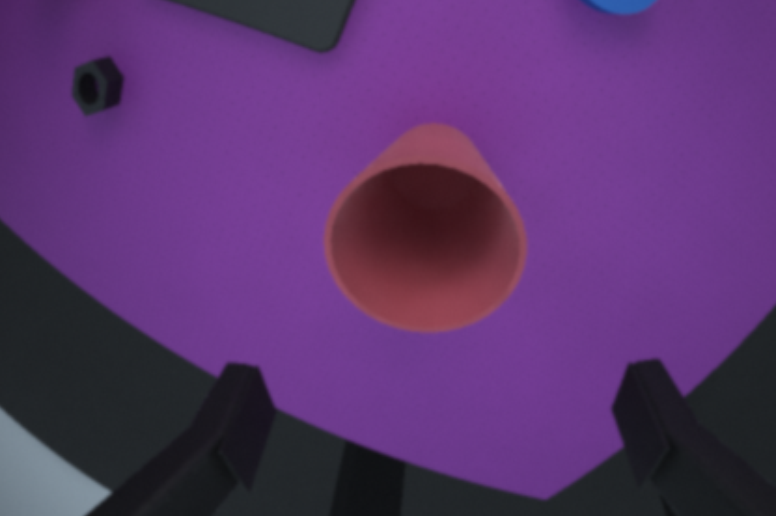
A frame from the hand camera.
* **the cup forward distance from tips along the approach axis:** 146 millimetres
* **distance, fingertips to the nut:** 331 millimetres
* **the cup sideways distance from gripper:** 9 millimetres left
